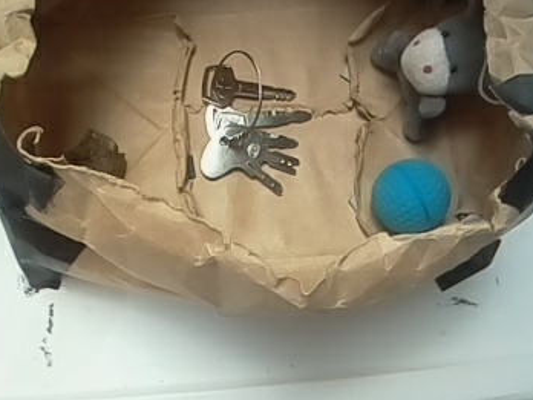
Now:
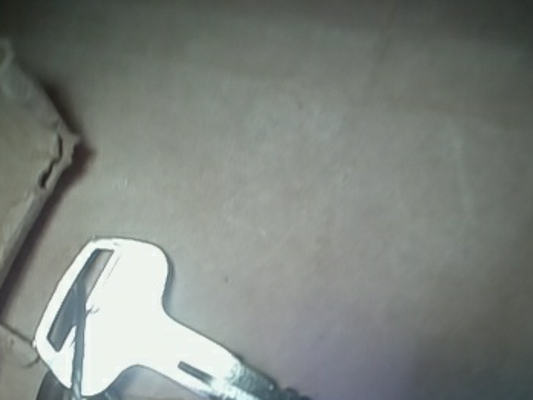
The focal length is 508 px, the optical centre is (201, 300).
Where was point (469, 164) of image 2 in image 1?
[300, 19]
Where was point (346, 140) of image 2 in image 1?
[267, 22]
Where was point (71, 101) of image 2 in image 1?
[183, 33]
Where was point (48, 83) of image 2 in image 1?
[173, 30]
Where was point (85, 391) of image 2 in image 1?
[220, 111]
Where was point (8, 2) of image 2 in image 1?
[150, 9]
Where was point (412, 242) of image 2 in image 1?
[293, 41]
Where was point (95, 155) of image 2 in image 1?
[197, 46]
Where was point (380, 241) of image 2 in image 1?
[285, 44]
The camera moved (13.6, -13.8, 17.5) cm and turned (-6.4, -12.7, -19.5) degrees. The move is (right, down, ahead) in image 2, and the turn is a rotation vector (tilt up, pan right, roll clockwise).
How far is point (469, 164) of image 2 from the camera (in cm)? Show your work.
Match in image 1: (300, 19)
Lens distortion: too large to triangulate
Depth ≈ 7.8 cm
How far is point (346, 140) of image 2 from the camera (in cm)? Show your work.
Match in image 1: (267, 22)
Lens distortion: too large to triangulate
Depth ≈ 8.3 cm
